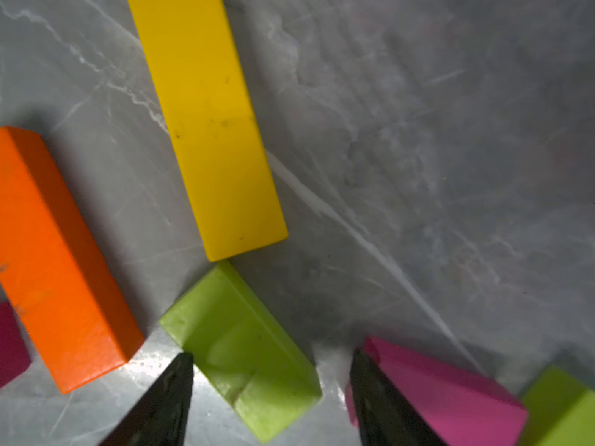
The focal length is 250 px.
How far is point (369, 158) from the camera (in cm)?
10.4
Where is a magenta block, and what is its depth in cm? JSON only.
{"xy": [440, 398], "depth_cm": 9.7}
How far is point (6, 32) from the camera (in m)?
0.10
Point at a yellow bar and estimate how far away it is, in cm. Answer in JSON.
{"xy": [208, 130], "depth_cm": 8.8}
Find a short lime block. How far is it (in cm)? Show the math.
Position in the image: (235, 339)
Edge pixels: (190, 289), (300, 416)
Size in the image = sqrt((300 - 190)^2 + (416 - 289)^2) = 168 px
True size: about 6.0 cm
Distance = focal length * true size / size in the image = 250 * 6.0 / 168 = 8.9 cm
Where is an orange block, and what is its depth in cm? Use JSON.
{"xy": [34, 256], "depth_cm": 9.4}
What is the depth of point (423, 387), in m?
0.10
